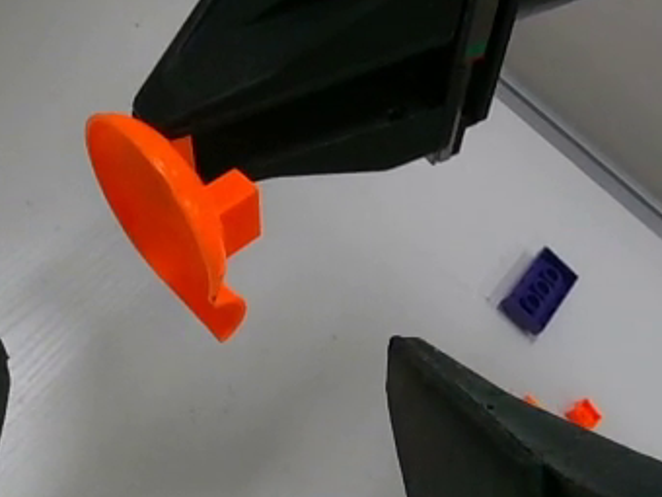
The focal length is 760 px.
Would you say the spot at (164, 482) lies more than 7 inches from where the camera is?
Yes

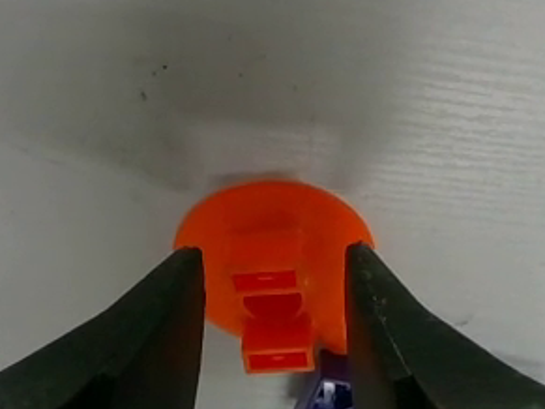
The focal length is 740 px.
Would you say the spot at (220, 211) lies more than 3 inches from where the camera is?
Yes

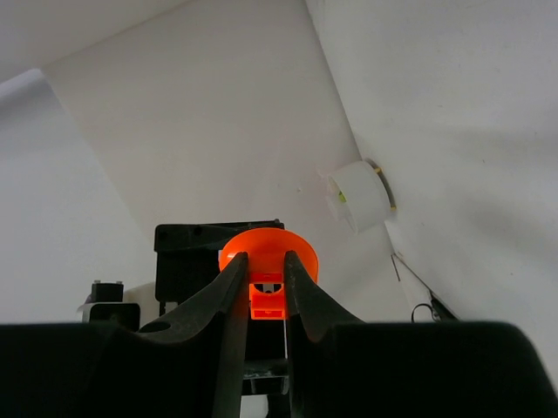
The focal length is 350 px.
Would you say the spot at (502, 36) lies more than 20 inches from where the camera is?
No

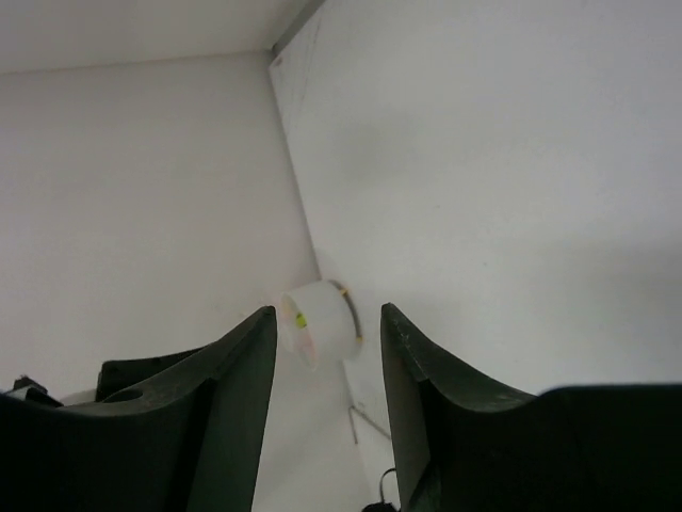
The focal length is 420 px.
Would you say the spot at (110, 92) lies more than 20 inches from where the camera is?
Yes

